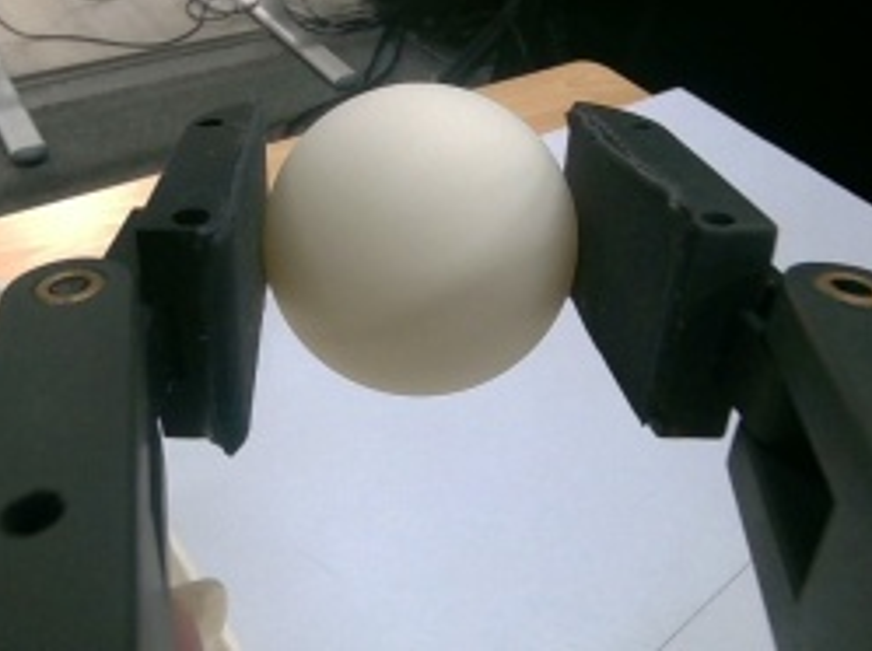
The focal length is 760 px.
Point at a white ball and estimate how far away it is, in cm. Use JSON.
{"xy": [421, 243], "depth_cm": 9.9}
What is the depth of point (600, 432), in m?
0.390
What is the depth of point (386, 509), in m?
0.340
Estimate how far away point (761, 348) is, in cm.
7.9
